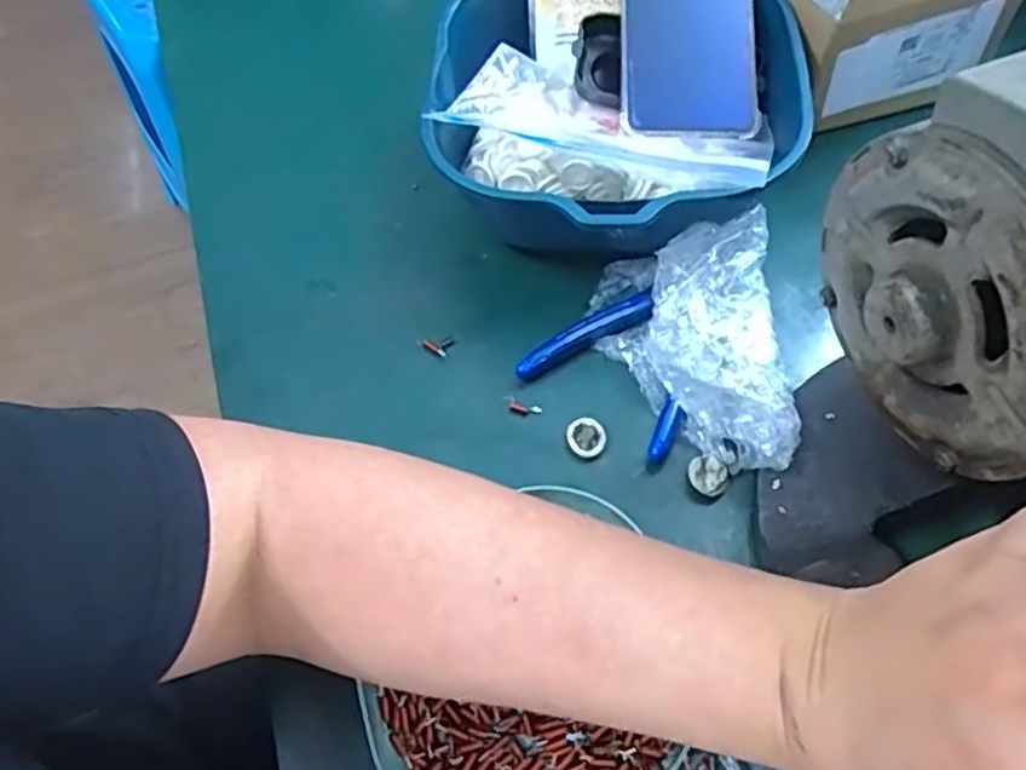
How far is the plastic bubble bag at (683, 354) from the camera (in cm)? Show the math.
Endpoints: (693, 225), (733, 472)
Real span ~ 12.1 cm
Span in the image = sqrt((733 - 693)**2 + (472 - 225)**2) = 250 px
Focal length ~ 780 px
Distance = focal length * real span / span in the image = 780 * 12.1 / 250 = 37.8 cm
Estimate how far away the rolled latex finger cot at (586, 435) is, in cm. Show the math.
Endpoints: (586, 416), (586, 460)
Real span ~ 2.2 cm
Span in the image = 460 - 416 = 44 px
Distance = focal length * real span / span in the image = 780 * 2.2 / 44 = 39.0 cm
